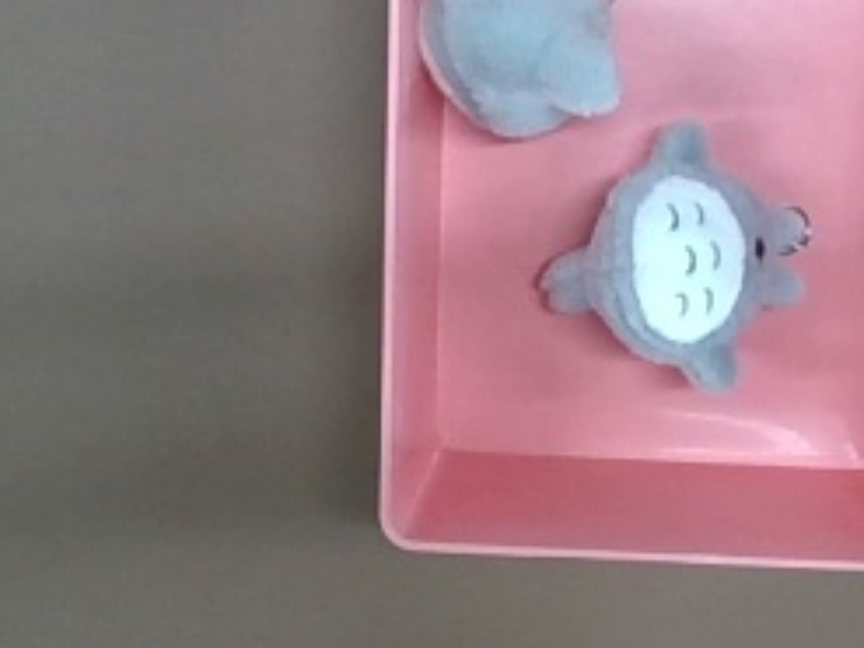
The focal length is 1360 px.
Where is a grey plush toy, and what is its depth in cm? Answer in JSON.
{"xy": [680, 267], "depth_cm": 58.1}
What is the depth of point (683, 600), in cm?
68.7
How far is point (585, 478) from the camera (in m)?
0.649
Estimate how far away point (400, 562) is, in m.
0.684
